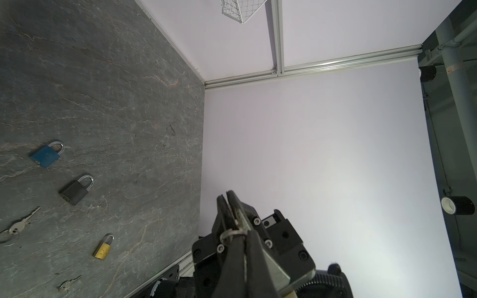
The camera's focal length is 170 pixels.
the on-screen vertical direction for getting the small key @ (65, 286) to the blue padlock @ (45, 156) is up
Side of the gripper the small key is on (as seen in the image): left
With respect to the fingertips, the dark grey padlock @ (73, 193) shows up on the left side of the frame.
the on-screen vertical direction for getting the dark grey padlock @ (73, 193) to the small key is down
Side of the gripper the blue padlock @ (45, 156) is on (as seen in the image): left
